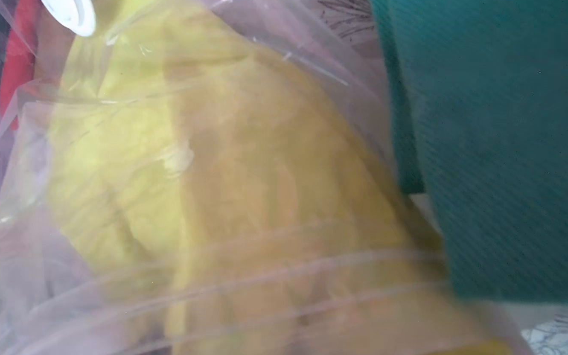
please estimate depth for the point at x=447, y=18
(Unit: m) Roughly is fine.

0.08

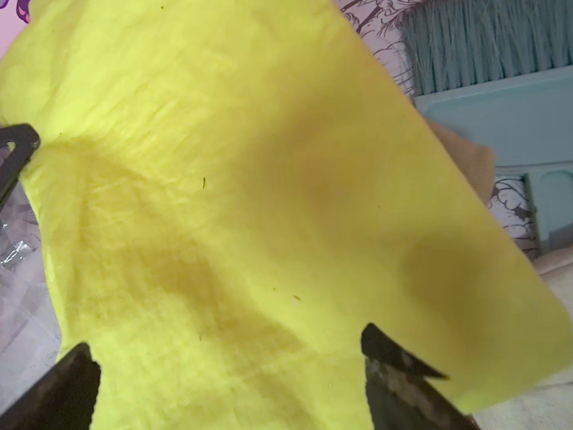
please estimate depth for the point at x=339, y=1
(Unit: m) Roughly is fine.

0.25

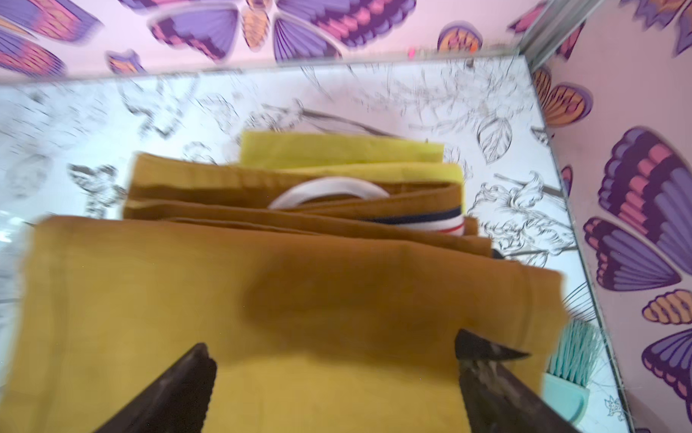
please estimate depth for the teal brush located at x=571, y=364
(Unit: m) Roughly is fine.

0.28

